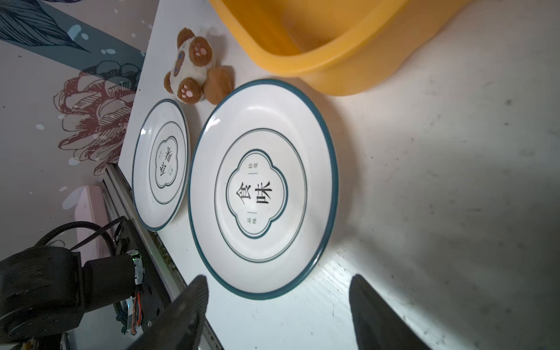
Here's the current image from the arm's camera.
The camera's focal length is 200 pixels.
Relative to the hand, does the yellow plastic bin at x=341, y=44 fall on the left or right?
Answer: right
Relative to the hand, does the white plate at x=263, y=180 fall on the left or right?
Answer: left
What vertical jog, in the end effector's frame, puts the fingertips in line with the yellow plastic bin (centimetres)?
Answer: up 9.5
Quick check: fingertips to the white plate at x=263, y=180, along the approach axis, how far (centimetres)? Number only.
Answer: 9.9
